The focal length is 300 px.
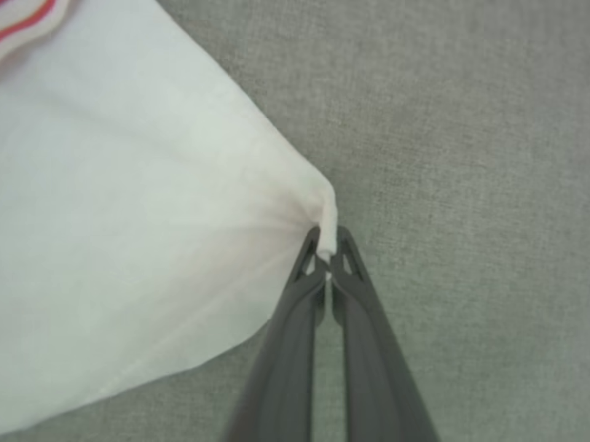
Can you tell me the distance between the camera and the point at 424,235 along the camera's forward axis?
12.4cm

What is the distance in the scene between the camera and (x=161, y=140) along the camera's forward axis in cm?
11.1

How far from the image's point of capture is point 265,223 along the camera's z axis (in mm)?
114

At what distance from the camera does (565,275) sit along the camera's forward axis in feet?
0.45

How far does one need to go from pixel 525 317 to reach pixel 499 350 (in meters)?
0.02

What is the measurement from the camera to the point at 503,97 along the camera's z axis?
138 millimetres

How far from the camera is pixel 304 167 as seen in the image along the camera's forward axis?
11.5 cm

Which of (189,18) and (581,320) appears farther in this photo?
(581,320)

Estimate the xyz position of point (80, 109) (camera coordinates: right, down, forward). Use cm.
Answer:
(-7.4, -3.8, 10.8)

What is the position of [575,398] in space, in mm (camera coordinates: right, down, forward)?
(148, 95, 138)

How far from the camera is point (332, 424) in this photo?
0.12 metres

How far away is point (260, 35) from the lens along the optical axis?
116mm

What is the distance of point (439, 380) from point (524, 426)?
2.38 inches

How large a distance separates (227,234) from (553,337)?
166mm

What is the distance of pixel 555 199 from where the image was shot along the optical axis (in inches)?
5.51

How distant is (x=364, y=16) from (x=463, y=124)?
0.217 feet

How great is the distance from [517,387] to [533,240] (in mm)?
72

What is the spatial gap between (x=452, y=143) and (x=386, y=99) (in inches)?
1.46

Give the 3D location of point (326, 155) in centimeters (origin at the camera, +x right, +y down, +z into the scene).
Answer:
(1.3, -2.6, 11.8)

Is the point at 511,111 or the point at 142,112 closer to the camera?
the point at 142,112

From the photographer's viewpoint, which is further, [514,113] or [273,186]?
[514,113]
